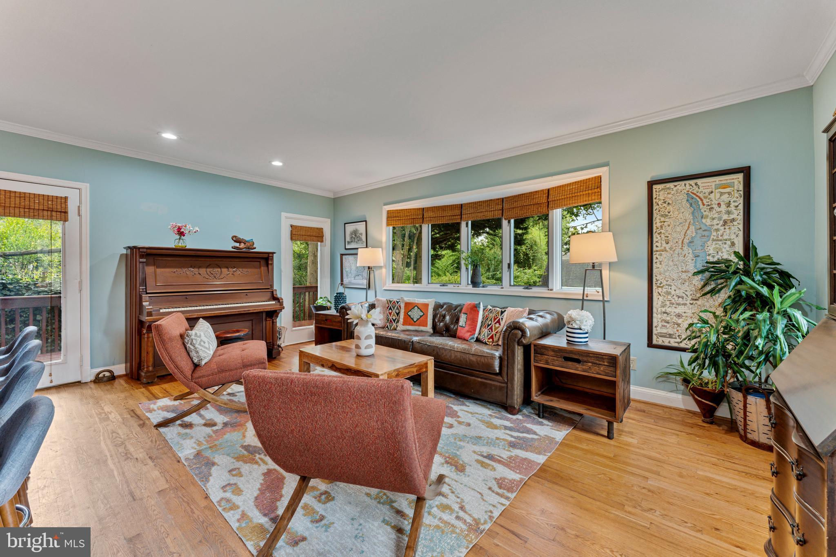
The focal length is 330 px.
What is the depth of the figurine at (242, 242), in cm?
435.3
